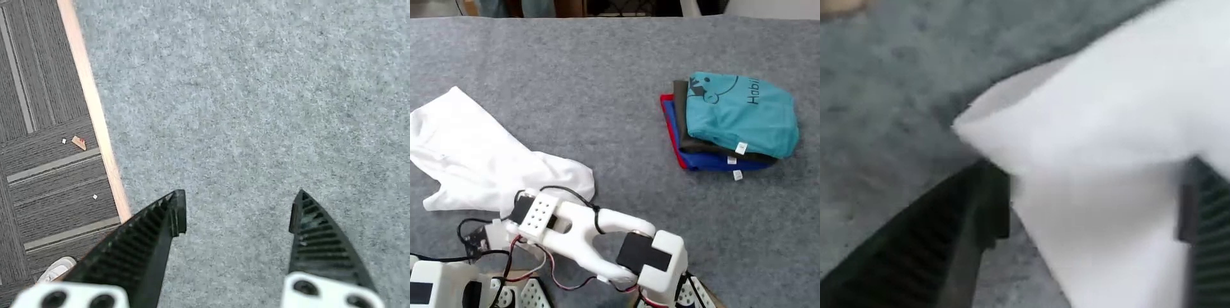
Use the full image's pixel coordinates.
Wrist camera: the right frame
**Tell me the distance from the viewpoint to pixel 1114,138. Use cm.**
Roughly 11.4 cm.

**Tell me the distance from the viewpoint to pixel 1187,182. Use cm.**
Roughly 11.5 cm.

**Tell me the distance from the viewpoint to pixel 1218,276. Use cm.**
Roughly 9.1 cm.

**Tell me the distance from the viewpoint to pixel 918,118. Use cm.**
Roughly 11.4 cm.

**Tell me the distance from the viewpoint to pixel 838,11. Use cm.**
Roughly 10.3 cm.

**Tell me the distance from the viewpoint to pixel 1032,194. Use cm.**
Roughly 12.4 cm.

